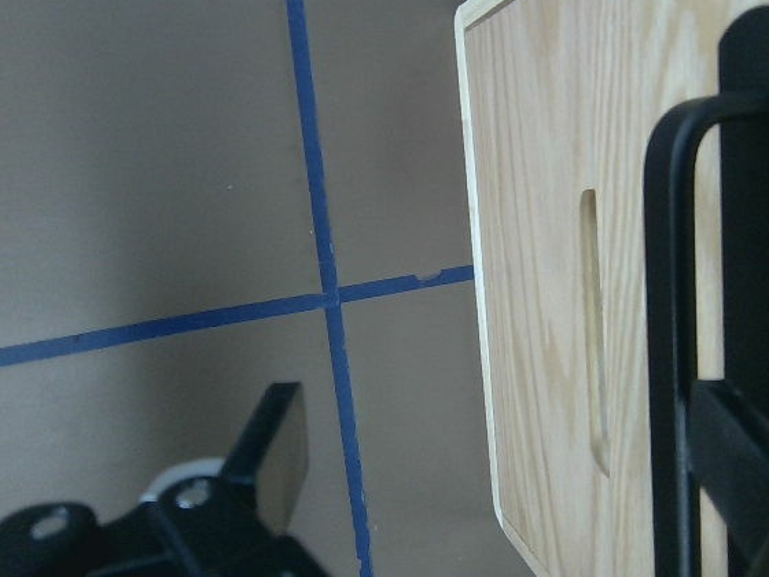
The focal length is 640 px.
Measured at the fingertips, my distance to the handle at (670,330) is 0.046 m.
